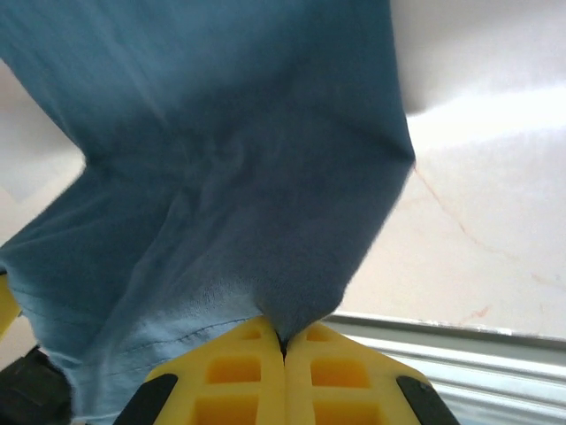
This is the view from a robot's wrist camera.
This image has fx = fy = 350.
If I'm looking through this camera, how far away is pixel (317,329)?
Roughly 83 mm.

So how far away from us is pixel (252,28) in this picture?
Roughly 130 mm.

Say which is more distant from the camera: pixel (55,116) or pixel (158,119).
Pixel (55,116).

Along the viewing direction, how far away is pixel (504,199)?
Roughly 143 mm.

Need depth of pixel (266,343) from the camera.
Roughly 76 mm.

